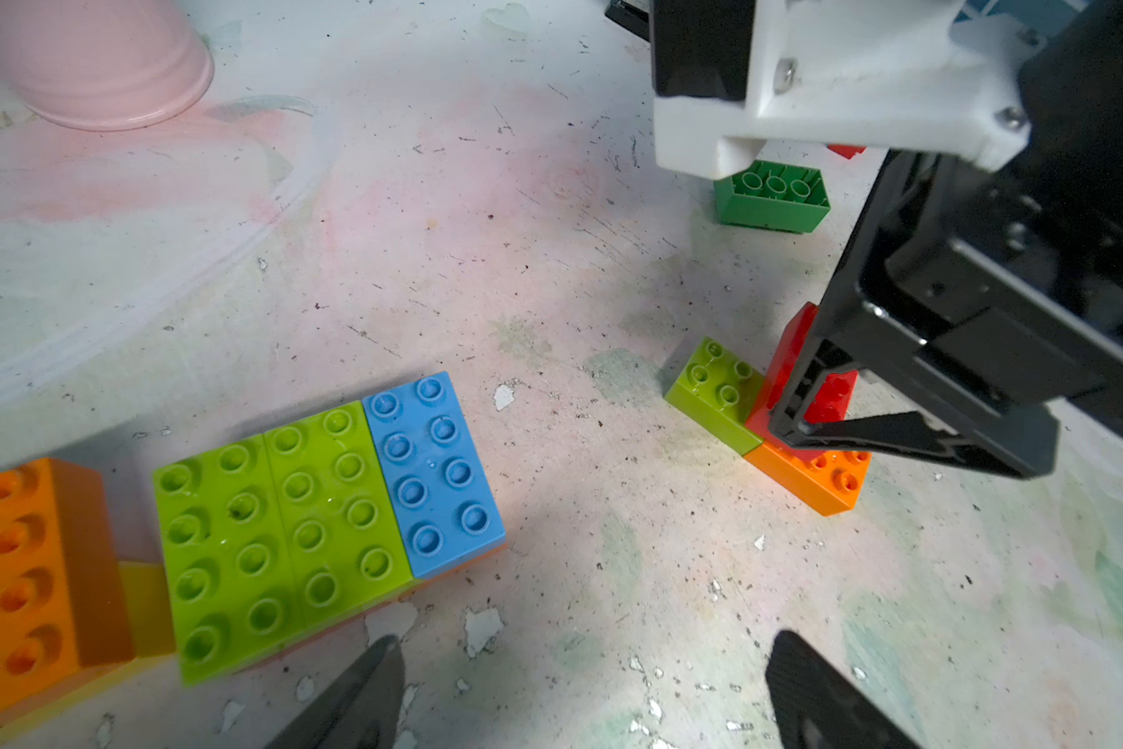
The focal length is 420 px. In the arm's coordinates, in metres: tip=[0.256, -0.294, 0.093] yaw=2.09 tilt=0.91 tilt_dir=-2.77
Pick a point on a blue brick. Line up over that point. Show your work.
Blue brick: at (444, 505)
Spot straight below the gripper: (550, 623)
Error right in the image ≈ -0.041 m
Error up in the image ≈ 0.036 m
Image right, in the arm's axes = (cos(yaw), sin(yaw)) = (cos(2.09), sin(2.09)) = (-0.496, 0.868)
Image up, in the arm's axes = (-sin(yaw), cos(yaw)) = (-0.868, -0.496)
Move = error right × image right + error up × image up = -0.041 × (-0.496, 0.868) + 0.036 × (-0.868, -0.496) = (-0.011, -0.053) m
New position = tip + move = (0.256, -0.294) + (-0.011, -0.053) = (0.245, -0.347) m
Length of the move = √((-0.011)² + (-0.053)²) = 0.054 m
Lined up before moving (within 0.02 m)? 0.054 ≥ 0.02, so no
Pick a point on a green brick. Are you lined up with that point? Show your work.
Green brick: at (715, 390)
Spot straight below the gripper: (550, 623)
Error right in the image ≈ 0.071 m
Error up in the image ≈ 0.091 m
Image right, in the arm's axes = (cos(yaw), sin(yaw)) = (cos(2.09), sin(2.09)) = (-0.496, 0.868)
Image up, in the arm's axes = (-sin(yaw), cos(yaw)) = (-0.868, -0.496)
Move = error right × image right + error up × image up = 0.071 × (-0.496, 0.868) + 0.091 × (-0.868, -0.496) = (-0.114, 0.016) m
New position = tip + move = (0.256, -0.294) + (-0.114, 0.016) = (0.142, -0.278) m
Length of the move = √((-0.114)² + 0.016²) = 0.115 m
Lined up (within 0.02 m)? 0.115 ≥ 0.02, so no
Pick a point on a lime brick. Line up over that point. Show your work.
Lime brick: at (347, 557)
Spot straight below the gripper: (550, 623)
Error right in the image ≈ -0.069 m
Error up in the image ≈ 0.020 m
Image right, in the arm's axes = (cos(yaw), sin(yaw)) = (cos(2.09), sin(2.09)) = (-0.496, 0.868)
Image up, in the arm's axes = (-sin(yaw), cos(yaw)) = (-0.868, -0.496)
Move = error right × image right + error up × image up = -0.069 × (-0.496, 0.868) + 0.020 × (-0.868, -0.496) = (0.017, -0.070) m
New position = tip + move = (0.256, -0.294) + (0.017, -0.070) = (0.273, -0.364) m
Length of the move = √(0.017² + (-0.070)²) = 0.072 m
Lined up before moving (within 0.02 m)? 0.072 ≥ 0.02, so no
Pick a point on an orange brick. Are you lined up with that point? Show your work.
Orange brick: at (827, 478)
Spot straight below the gripper: (550, 623)
Error right in the image ≈ 0.121 m
Error up in the image ≈ 0.054 m
Image right, in the arm's axes = (cos(yaw), sin(yaw)) = (cos(2.09), sin(2.09)) = (-0.496, 0.868)
Image up, in the arm's axes = (-sin(yaw), cos(yaw)) = (-0.868, -0.496)
Move = error right × image right + error up × image up = 0.121 × (-0.496, 0.868) + 0.054 × (-0.868, -0.496) = (-0.107, 0.078) m
New position = tip + move = (0.256, -0.294) + (-0.107, 0.078) = (0.149, -0.216) m
Length of the move = √((-0.107)² + 0.078²) = 0.132 m
Lined up (within 0.02 m)? 0.132 ≥ 0.02, so no
